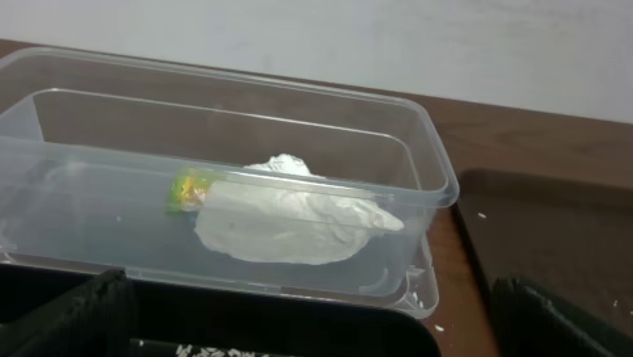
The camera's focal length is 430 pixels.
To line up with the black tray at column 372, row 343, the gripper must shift right.
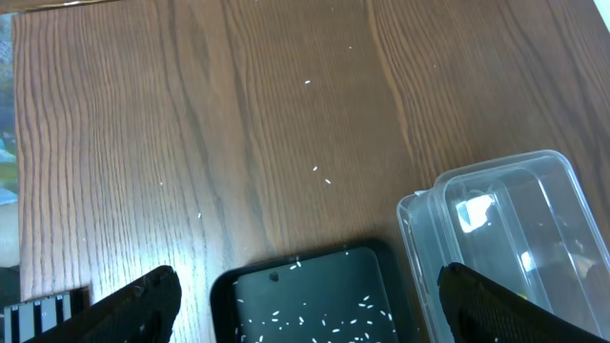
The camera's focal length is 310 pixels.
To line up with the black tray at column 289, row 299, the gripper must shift left.
